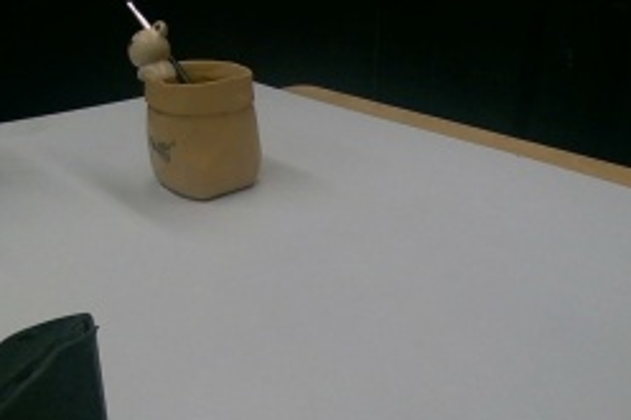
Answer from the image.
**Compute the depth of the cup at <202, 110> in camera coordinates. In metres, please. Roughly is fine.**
0.35 m.

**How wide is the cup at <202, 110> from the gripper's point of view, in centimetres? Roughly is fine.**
7 cm.

